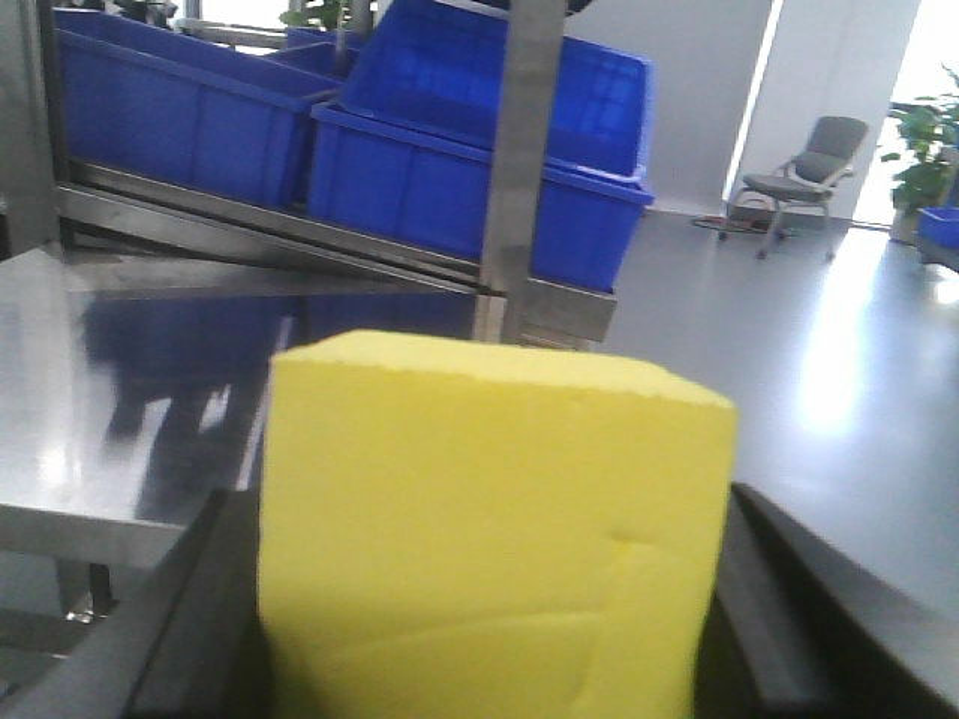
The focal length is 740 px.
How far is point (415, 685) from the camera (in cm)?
8.2
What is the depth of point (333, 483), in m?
0.079
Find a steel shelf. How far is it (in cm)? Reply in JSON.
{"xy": [120, 375], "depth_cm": 66.3}
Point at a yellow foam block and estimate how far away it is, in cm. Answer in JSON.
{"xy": [489, 526], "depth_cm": 7.9}
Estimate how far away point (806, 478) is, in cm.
214.4
